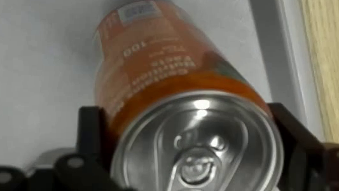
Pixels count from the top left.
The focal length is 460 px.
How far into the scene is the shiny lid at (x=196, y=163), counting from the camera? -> Roughly 151 millimeters from the viewpoint.
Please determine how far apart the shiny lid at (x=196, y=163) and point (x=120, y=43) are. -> It comes to 59 millimeters.
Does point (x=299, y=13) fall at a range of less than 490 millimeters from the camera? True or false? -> true
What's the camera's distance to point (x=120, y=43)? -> Point (x=120, y=43) sits about 183 millimeters away.
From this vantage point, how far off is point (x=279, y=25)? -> The depth is 253 millimeters.
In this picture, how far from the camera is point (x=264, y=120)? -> Approximately 149 millimeters.
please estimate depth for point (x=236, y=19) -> The camera is 254 millimeters from point (x=236, y=19).
